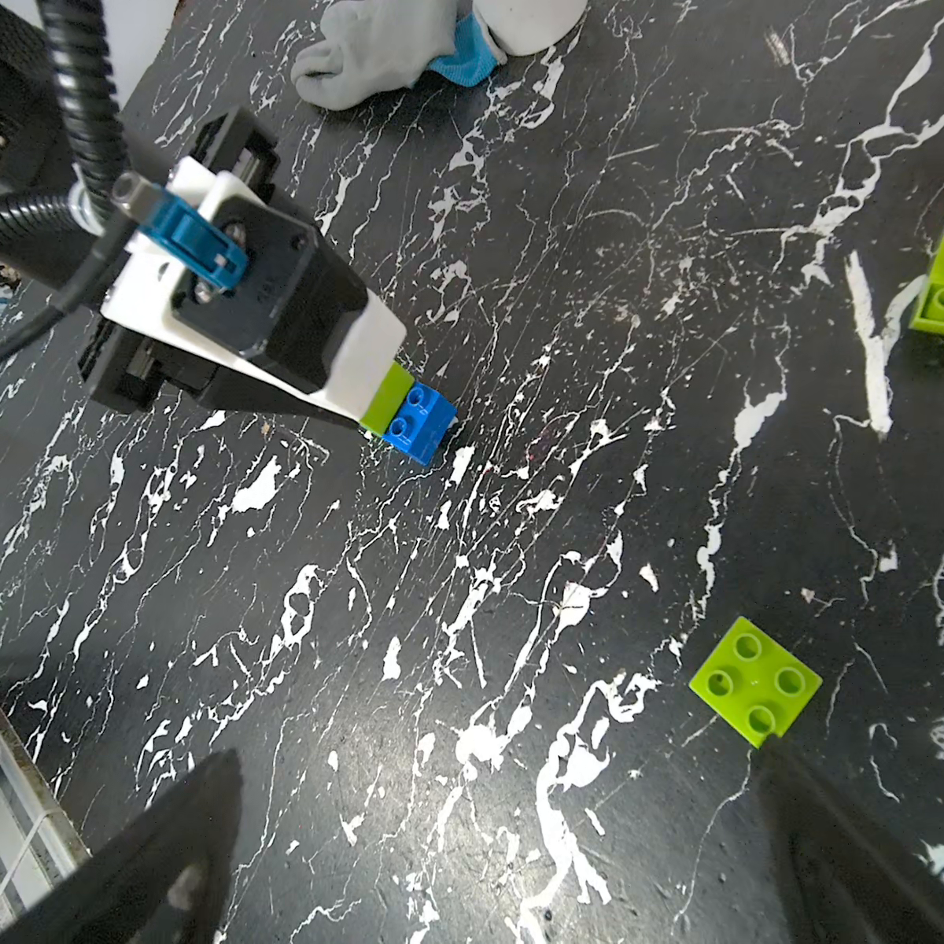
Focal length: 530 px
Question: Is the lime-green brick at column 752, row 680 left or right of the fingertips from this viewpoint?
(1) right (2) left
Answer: 1

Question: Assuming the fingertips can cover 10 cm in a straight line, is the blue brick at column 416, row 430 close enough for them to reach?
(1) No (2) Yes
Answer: 1

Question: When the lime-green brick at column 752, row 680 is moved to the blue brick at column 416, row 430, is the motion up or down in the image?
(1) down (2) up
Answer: 2

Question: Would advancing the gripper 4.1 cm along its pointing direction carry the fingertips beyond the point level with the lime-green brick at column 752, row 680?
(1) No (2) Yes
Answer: 1

